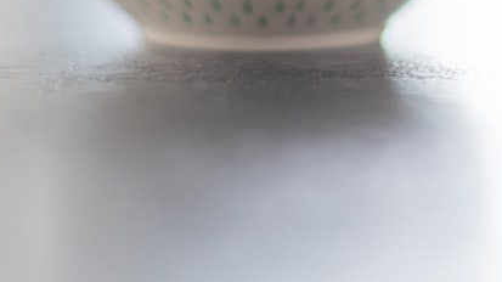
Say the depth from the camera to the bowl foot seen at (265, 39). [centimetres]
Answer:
~53.0 centimetres.
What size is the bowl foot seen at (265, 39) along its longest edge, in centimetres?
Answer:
~6.3 centimetres.
